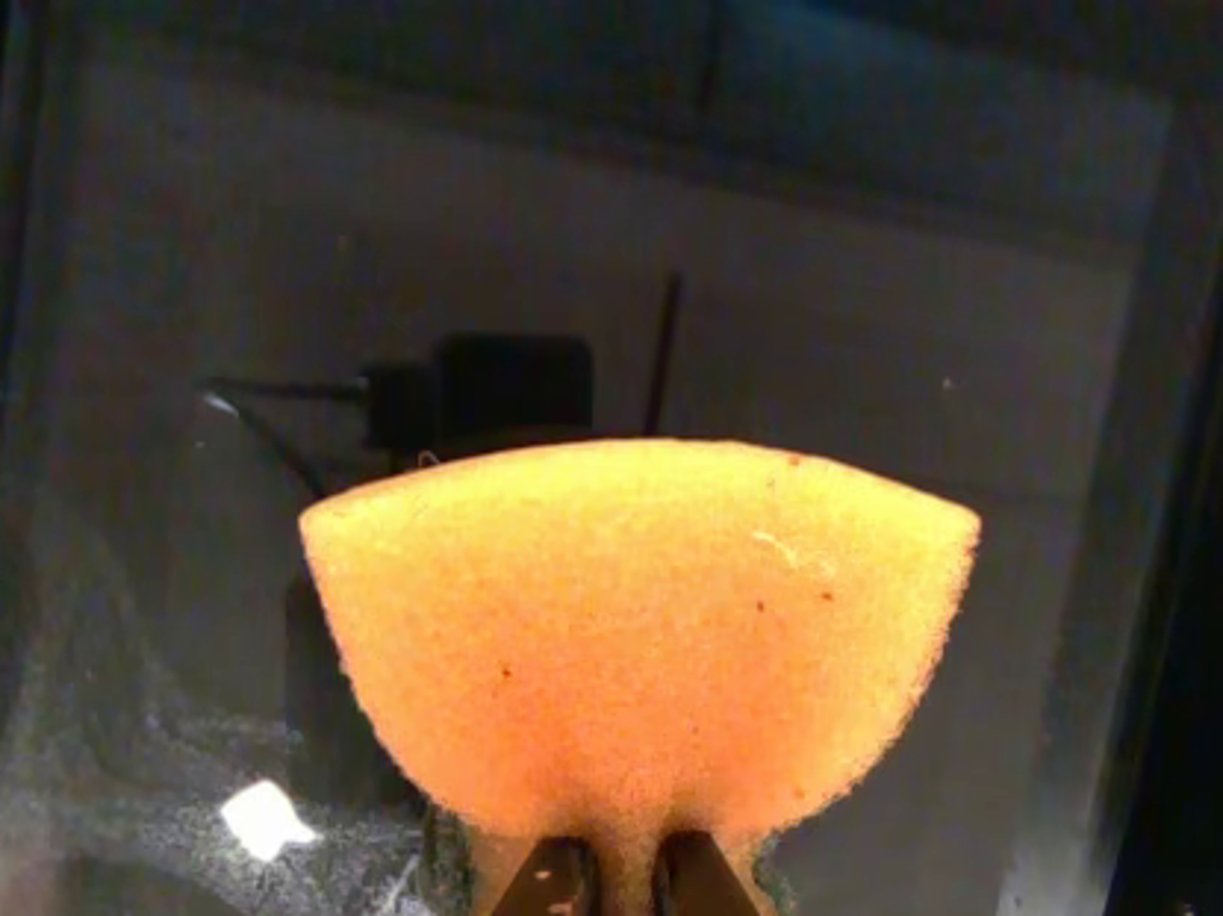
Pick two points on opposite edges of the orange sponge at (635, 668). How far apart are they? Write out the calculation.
Actual size ~ 5.1 cm
Endpoints: (388, 481), (822, 811)
Apparent size = sqrt((822 - 388)**2 + (811 - 481)**2) = 545 px
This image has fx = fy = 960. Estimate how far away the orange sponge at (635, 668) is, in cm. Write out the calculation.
Distance = focal length * actual size / apparent size = 960 * 5.1 / 545 = 9.0 cm
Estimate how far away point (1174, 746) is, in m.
0.144
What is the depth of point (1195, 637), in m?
0.143
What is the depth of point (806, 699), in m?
0.088
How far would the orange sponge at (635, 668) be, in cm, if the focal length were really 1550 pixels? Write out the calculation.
Distance = focal length * actual size / apparent size = 1550 * 5.1 / 545 = 14.5 cm
